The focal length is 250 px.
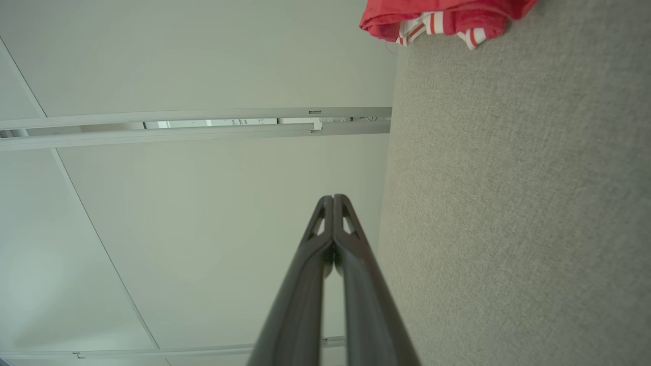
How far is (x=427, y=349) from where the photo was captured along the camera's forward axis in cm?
28.1

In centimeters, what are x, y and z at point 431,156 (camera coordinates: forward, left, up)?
(26.0, -11.2, 2.6)

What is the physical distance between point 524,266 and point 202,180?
0.81 m

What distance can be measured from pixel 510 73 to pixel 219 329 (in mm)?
1328

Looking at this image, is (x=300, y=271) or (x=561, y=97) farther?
(x=561, y=97)

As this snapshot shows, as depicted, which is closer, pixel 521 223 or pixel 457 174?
pixel 521 223

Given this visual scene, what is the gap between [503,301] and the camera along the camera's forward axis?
170mm

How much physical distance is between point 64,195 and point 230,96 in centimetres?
63.9

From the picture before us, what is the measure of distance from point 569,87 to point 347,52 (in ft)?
2.01

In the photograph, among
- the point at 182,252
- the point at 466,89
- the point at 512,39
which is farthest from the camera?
the point at 182,252

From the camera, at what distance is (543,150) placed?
0.453ft

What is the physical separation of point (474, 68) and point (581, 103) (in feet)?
0.29

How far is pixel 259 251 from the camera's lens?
92.3 cm

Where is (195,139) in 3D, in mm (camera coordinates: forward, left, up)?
(723, 371, 120)

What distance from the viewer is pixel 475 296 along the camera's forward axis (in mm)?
198

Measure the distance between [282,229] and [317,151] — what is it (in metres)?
0.31

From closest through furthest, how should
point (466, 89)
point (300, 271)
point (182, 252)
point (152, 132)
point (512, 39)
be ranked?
1. point (300, 271)
2. point (512, 39)
3. point (466, 89)
4. point (152, 132)
5. point (182, 252)

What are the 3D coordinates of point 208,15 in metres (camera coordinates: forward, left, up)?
(0.600, 0.280, 0.404)

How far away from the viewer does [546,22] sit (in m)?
0.13

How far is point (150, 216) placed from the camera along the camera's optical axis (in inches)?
32.48

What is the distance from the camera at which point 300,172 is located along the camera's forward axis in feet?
2.62

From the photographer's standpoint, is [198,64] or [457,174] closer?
[457,174]

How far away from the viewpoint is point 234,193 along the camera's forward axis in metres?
0.81
